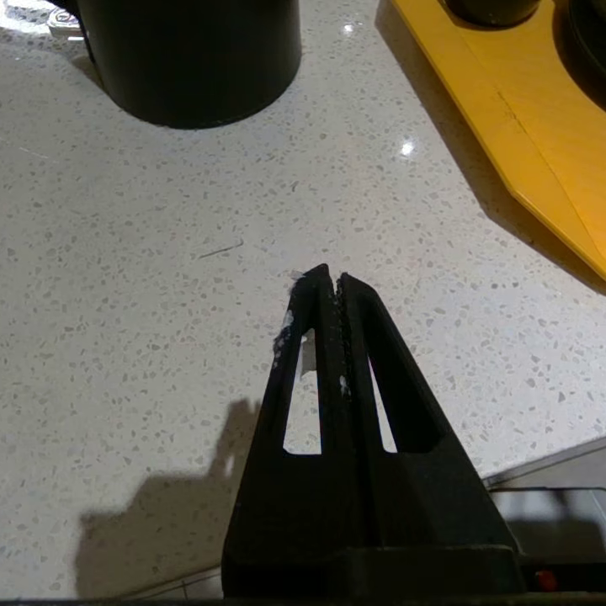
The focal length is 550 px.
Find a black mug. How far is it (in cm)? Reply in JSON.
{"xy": [194, 57], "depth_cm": 29.5}
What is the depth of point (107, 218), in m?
0.31
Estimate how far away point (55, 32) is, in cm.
37.7
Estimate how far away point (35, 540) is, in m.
0.24
